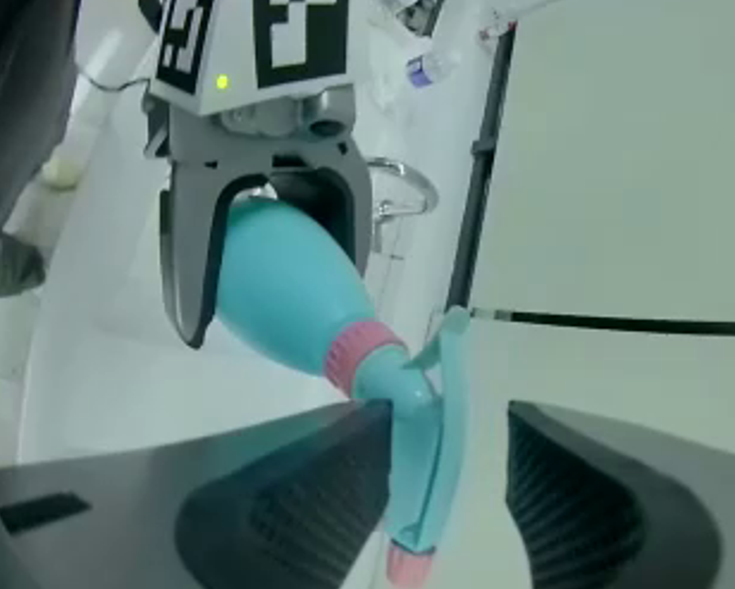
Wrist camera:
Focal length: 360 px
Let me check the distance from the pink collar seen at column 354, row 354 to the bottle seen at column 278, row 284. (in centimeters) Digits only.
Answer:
5.2
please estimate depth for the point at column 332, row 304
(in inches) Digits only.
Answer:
6.6
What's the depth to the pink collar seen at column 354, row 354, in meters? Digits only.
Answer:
0.154
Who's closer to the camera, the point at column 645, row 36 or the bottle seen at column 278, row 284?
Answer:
bottle seen at column 278, row 284
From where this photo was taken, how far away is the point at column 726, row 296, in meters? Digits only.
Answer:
0.737
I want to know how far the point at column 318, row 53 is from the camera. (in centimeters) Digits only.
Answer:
14.1
